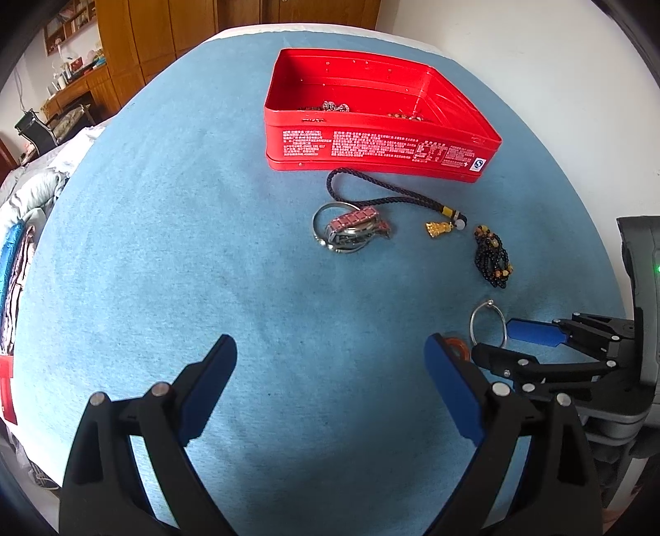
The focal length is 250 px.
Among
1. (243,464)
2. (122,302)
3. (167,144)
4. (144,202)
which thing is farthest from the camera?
(167,144)

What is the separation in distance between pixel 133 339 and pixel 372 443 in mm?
186

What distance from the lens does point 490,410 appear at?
6.0 centimetres

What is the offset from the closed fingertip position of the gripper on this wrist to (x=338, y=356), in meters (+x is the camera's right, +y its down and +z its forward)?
(0.005, 0.020, 0.028)

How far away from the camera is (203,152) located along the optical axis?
0.233 meters

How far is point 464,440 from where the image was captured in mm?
136

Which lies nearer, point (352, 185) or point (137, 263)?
point (137, 263)

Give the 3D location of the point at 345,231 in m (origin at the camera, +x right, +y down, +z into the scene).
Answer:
(0.011, -0.030, 0.185)

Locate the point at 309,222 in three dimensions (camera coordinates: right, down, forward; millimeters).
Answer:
(-17, -41, 203)

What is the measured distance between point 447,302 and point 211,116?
1.169 feet

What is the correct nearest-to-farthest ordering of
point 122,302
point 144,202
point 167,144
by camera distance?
point 122,302, point 144,202, point 167,144

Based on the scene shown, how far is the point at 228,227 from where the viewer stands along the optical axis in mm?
193

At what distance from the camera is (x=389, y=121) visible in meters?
0.184

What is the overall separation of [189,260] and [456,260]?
22.2cm

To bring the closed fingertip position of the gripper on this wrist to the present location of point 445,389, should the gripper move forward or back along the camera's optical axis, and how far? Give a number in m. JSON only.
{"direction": "back", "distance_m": 0.047}

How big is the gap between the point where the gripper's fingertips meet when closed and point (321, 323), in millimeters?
37

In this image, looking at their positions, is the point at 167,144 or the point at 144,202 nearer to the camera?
the point at 144,202

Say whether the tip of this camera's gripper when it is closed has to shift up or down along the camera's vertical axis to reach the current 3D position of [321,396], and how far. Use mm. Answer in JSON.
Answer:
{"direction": "down", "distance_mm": 43}

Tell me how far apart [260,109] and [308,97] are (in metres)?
0.075

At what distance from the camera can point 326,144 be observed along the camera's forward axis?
0.672 feet

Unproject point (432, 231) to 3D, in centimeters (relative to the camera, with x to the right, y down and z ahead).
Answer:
(8.9, -3.6, 21.0)

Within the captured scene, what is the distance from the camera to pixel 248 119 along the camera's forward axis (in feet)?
0.869

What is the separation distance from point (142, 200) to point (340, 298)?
0.723 ft

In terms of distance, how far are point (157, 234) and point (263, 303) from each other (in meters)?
0.120

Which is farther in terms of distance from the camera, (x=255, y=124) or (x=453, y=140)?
(x=255, y=124)

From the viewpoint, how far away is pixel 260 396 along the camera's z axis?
0.464 feet

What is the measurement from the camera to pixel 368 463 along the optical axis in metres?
0.127
